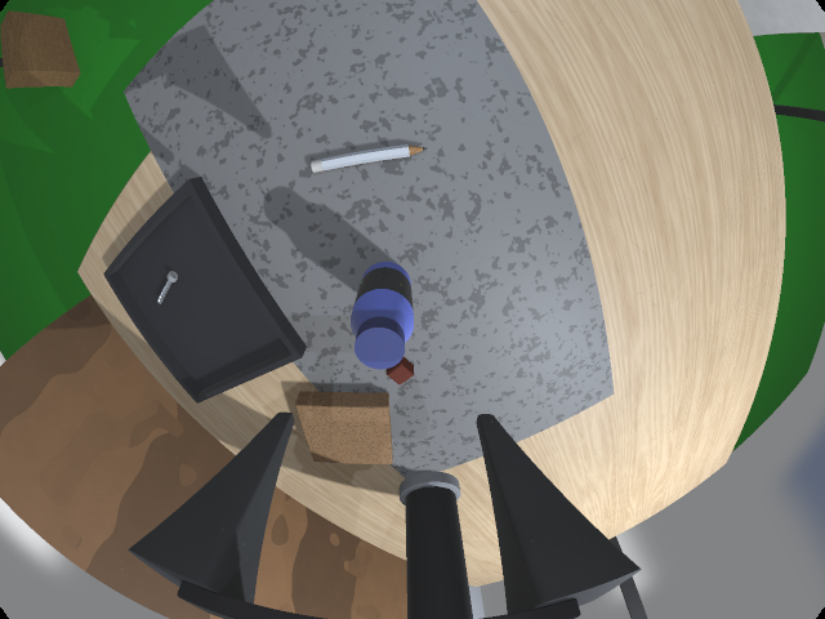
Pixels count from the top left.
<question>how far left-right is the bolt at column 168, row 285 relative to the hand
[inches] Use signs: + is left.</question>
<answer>9.0</answer>
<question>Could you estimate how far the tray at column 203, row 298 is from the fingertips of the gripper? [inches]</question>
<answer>9.7</answer>
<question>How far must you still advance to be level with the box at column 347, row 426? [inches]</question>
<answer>5.5</answer>
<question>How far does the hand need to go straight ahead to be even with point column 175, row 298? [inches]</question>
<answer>6.1</answer>
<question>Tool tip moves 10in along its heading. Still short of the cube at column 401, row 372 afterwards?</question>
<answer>no</answer>
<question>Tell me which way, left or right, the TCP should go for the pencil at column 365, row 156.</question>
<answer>left</answer>
